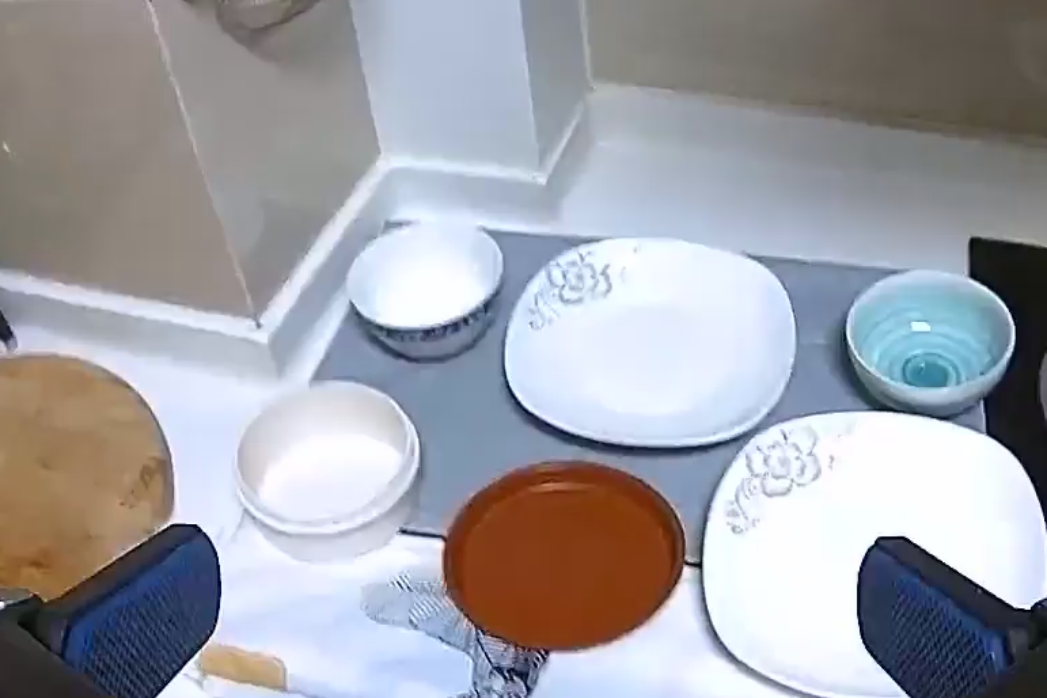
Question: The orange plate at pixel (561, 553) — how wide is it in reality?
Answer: About 146 millimeters

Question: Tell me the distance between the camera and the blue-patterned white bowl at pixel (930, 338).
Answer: About 705 millimeters

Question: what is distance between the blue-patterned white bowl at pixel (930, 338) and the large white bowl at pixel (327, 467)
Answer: About 437 millimeters

